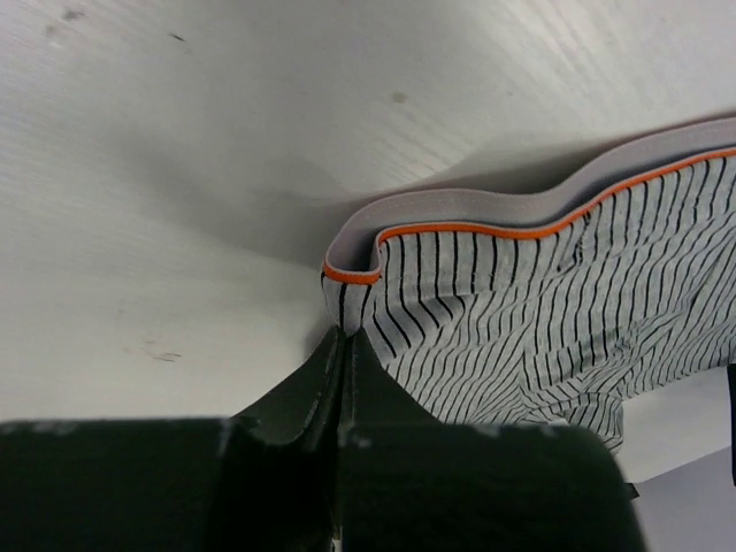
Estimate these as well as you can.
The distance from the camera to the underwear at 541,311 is 8.0 in.
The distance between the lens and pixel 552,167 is 5.9 in.
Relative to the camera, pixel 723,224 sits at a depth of 7.2 in.
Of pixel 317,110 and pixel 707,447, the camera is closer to pixel 317,110.
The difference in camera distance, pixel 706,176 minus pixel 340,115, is 1.6 in.
